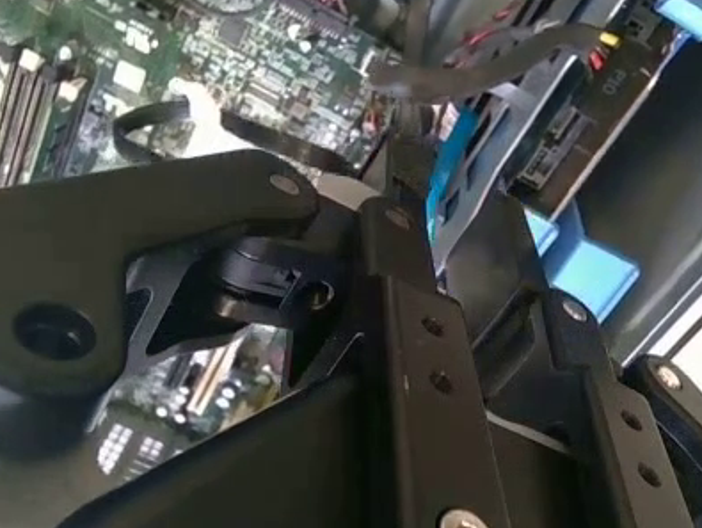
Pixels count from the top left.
(1) dist point (86, 29) to point (681, 402)?
(A) 14.5 centimeters
(B) 67.8 centimeters
(C) 146.5 centimeters
(D) 31.3 centimeters
Solution: (D)
(2) Depth of point (267, 292) from the viewer?
(A) 10.6 centimeters
(B) 20.1 centimeters
Solution: (A)
(3) Is the disk at pixel (566, 144) further back in the scene than point (303, 429)?
(A) No
(B) Yes
Solution: (B)
(4) Quick one: depth of point (692, 299)?
(A) 20.1 centimeters
(B) 28.7 centimeters
(C) 41.1 centimeters
(D) 14.1 centimeters
Solution: (A)
(5) In this photo, does point (57, 82) lie less than 20 centimeters from the point the shot was taken from?
(A) No
(B) Yes
Solution: (A)
